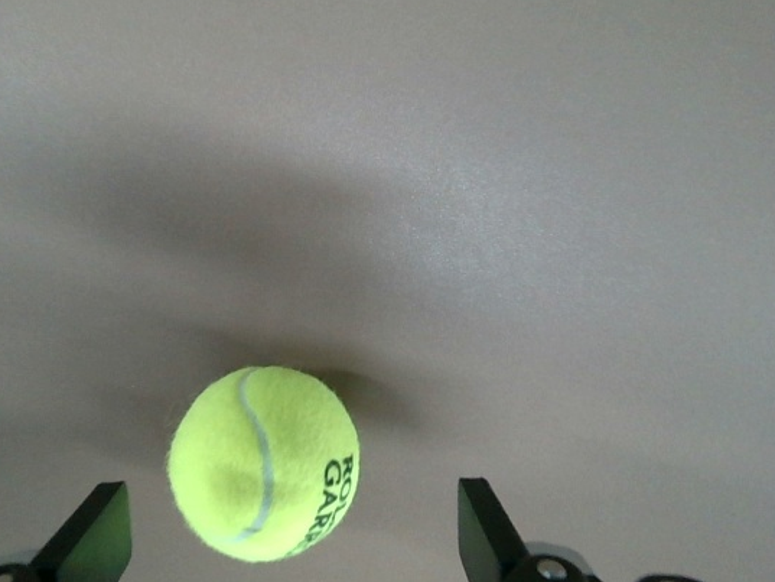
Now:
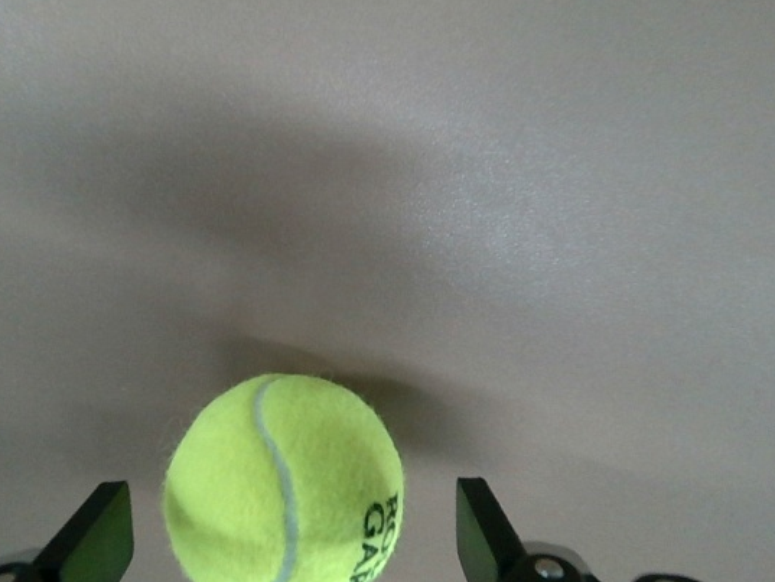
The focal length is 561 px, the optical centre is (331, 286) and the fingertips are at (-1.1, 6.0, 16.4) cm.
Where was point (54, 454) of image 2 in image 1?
[53, 439]
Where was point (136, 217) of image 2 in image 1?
[132, 235]
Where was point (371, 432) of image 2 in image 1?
[331, 408]
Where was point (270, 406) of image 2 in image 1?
[251, 388]
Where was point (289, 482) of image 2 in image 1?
[266, 443]
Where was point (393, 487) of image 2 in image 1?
[349, 449]
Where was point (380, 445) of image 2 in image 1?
[338, 418]
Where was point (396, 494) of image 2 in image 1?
[351, 455]
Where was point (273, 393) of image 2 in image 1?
[253, 379]
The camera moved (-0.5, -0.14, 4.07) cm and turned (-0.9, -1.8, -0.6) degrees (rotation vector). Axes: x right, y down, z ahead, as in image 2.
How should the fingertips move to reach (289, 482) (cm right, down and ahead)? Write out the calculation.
Same point in image 1: (266, 443)
Lens distortion: small
Corrected for the turn = (266, 443) rotated by (0.9, 1.8, 0.6) degrees = (282, 432)
Shift in y = 432 - 482 = -50 px
Pixels from centre = 432 - 286 = 146 px
Depth = (focal length × move down - pixels from centre × move ahead) / shift = (561 × (-0.14) - 146 × 4.07) / (-50) = (-78.54 - 594.22) / (-50) = -672.76 / (-50) = 13.5 cm
Right of the camera = (x - centre x) × depth / focal length = (289 - 331) × 13.5 / 561 = -1.0 cm
Down from the camera = (y - centre y) × depth / focal length = (482 - 286) × 13.5 / 561 = 4.7 cm
Offset = (right, down, depth) - fingertips = (-1.0, 4.7, 13.5) - (-1.1, 6.0, 16.4) = (0.1, -1.3, -2.9) cm
Between the fingers? maybe
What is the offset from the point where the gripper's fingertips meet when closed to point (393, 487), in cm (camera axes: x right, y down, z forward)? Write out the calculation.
Same point in image 1: (349, 449)
Lens distortion: small
Corrected for the turn = (349, 449) rotated by (0.9, 1.8, 0.6) degrees = (365, 440)
Shift in y = 440 - 487 = -47 px
Pixels from centre = 440 - 286 = 154 px
Depth = (focal length × move down - pixels from centre × move ahead) / shift = (561 × (-0.14) - 154 × 4.07) / (-47) = (-78.54 - 626.78) / (-47) = -705.32 / (-47) = 15.0 cm
Right of the camera = (x - centre x) × depth / focal length = (393 - 331) × 15.0 / 561 = 1.7 cm
Down from the camera = (y - centre y) × depth / focal length = (487 - 286) × 15.0 / 561 = 5.4 cm
Offset = (right, down, depth) - fingertips = (1.7, 5.4, 15.0) - (-1.1, 6.0, 16.4) = (2.8, -0.6, -1.4) cm
Between the fingers? maybe
